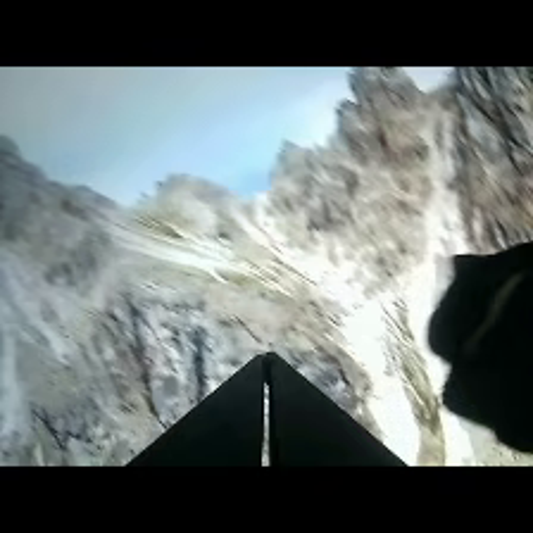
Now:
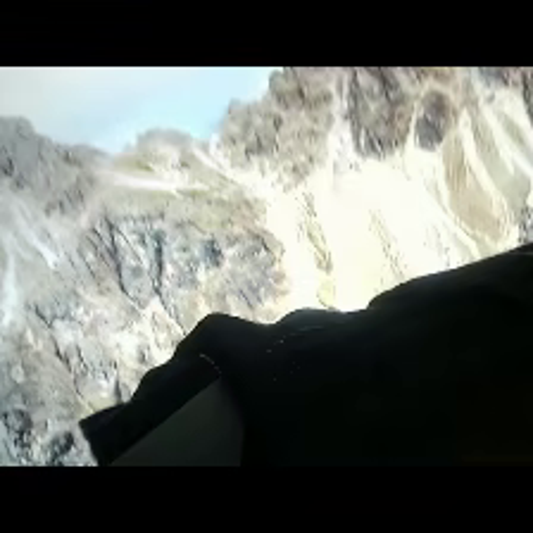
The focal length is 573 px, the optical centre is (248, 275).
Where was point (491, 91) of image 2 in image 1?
out of view
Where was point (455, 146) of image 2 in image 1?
out of view
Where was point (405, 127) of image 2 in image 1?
out of view
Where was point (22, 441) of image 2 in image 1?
out of view
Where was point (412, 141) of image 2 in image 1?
out of view
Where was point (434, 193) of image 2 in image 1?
out of view
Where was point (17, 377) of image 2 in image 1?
out of view
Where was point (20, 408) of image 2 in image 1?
out of view
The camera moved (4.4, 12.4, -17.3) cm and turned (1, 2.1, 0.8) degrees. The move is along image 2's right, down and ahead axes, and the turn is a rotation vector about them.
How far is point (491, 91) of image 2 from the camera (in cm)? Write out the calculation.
Match in image 1: out of view, so can't triangulate
Estimated depth ≈ 57.9 cm
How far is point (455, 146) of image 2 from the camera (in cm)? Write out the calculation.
Match in image 1: out of view, so can't triangulate
Estimated depth ≈ 57.5 cm
